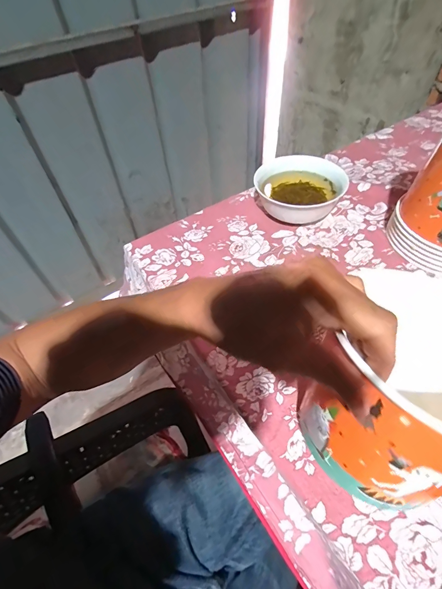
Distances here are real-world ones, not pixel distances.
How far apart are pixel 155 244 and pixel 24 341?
0.857 feet

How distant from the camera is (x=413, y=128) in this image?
70.6 cm

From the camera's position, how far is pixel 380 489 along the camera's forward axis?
23.0 cm

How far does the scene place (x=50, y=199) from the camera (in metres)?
1.379

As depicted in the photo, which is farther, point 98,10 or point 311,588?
point 98,10

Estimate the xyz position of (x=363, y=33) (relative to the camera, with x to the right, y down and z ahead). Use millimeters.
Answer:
(395, -725, 854)

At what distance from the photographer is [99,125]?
112.4cm

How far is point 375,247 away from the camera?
1.572ft

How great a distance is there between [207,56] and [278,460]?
1206mm

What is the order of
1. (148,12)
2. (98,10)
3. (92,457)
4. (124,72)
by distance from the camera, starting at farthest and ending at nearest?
(124,72), (148,12), (98,10), (92,457)

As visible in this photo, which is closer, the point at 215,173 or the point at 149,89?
the point at 149,89

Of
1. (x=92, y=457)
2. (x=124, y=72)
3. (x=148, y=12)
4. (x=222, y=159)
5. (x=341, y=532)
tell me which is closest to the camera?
(x=341, y=532)

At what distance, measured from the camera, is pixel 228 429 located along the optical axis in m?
0.457

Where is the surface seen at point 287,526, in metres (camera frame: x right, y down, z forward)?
(0.082, 0.287, 0.380)

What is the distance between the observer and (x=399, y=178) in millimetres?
587

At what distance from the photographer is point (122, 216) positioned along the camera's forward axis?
1.427 metres

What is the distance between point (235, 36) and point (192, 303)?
1.193m

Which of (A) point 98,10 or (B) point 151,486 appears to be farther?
(A) point 98,10

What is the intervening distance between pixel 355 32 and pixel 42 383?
113.7cm

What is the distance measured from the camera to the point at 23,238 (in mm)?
1491

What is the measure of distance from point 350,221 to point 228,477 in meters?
0.439

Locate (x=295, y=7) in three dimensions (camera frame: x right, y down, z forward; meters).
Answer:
(0.236, -0.914, 0.979)

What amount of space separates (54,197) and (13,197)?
0.153 m
